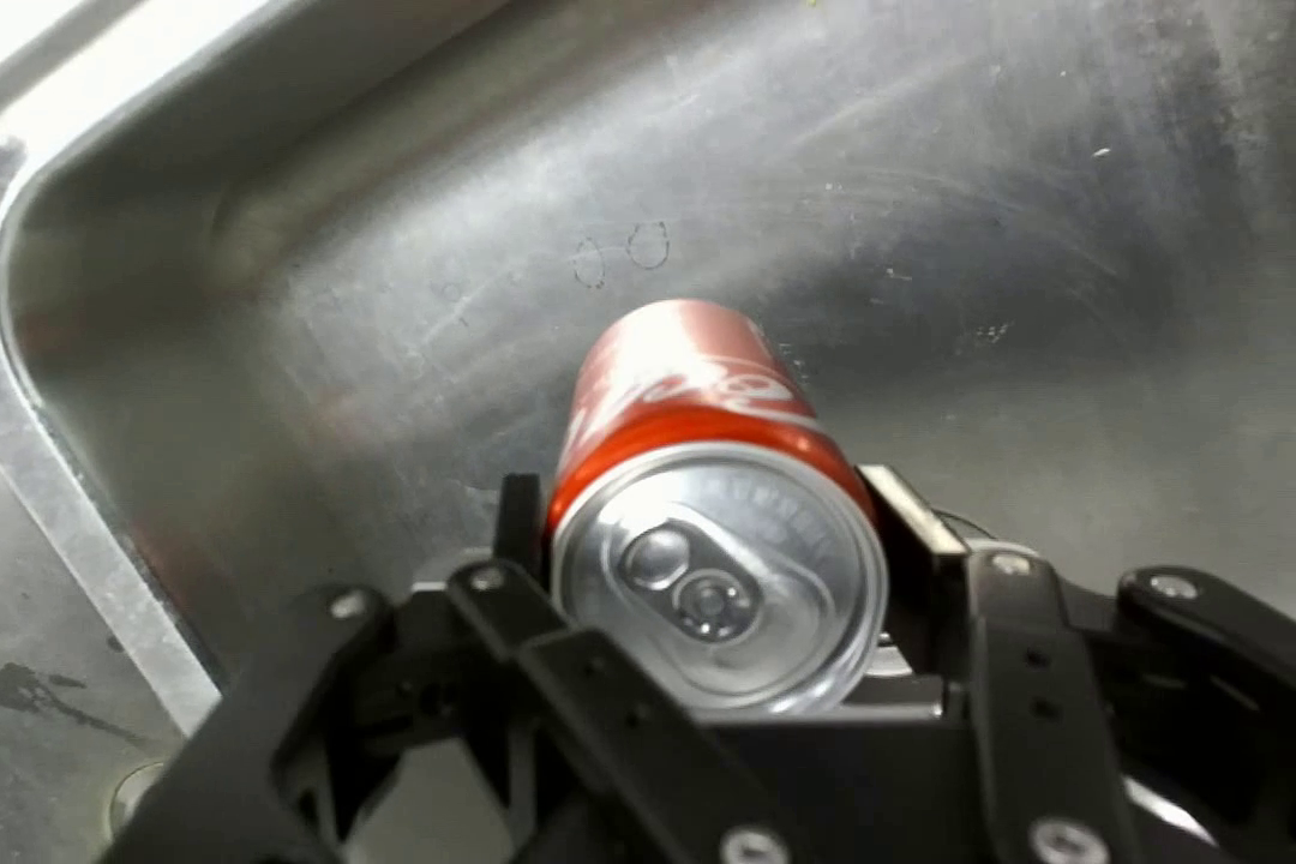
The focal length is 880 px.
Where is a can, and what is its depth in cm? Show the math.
Position in the image: (717, 559)
Edges: (549, 518), (867, 497)
Apparent span = √((867 - 549)² + (518 - 497)²) = 319 px
True span ≈ 5.1 cm
Distance from the camera = focal length × true span / apparent span = 880 × 5.1 / 319 = 14.1 cm
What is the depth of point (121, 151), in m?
0.228
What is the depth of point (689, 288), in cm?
32.1
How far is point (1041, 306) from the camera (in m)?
0.302
